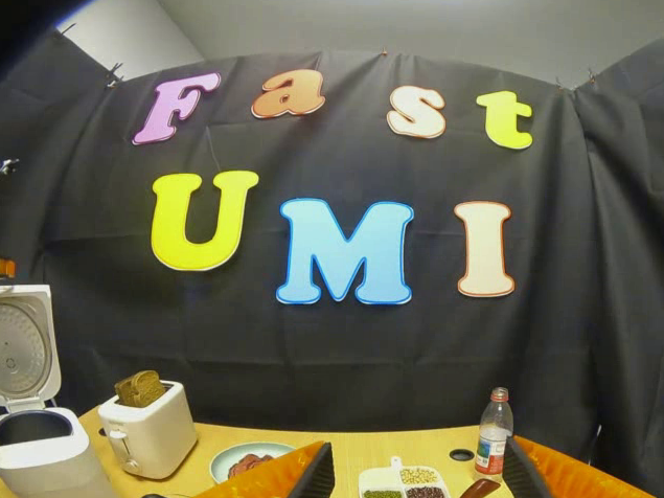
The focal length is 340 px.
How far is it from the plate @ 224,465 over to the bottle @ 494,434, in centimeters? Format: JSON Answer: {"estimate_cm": 52.3}
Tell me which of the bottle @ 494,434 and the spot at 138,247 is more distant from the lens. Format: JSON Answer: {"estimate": "spot at 138,247"}
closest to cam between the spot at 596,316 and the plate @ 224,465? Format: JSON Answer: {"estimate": "plate @ 224,465"}
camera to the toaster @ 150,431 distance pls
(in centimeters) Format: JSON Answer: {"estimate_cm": 44.9}
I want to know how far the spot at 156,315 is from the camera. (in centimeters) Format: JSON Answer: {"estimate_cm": 88.8}
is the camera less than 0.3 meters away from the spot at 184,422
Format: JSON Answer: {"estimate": false}
